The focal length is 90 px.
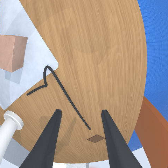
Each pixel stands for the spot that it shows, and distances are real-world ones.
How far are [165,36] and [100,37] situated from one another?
1688mm

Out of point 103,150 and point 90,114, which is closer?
point 90,114

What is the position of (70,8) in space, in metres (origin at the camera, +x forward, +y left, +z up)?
(0.120, 0.024, 0.145)

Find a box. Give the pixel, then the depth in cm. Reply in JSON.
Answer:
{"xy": [10, 52], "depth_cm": 10.7}

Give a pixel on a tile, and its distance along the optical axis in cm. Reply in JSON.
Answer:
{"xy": [95, 138], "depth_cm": 28.7}

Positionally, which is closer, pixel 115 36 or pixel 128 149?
pixel 128 149

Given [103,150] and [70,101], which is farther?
[103,150]

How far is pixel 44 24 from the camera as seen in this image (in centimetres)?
13.1

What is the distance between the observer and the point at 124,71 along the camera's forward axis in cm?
18.1

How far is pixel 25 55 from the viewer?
0.153 m

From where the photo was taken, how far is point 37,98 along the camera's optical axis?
20.2cm

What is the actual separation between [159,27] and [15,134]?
6.631 ft

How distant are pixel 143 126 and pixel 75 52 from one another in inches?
67.00

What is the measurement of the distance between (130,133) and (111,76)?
0.301m

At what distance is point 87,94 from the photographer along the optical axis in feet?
0.659

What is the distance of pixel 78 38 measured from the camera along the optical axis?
14.8cm

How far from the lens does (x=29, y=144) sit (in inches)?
13.38

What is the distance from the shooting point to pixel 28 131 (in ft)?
0.900

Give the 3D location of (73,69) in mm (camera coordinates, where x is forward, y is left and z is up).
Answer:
(174, 21, 30)
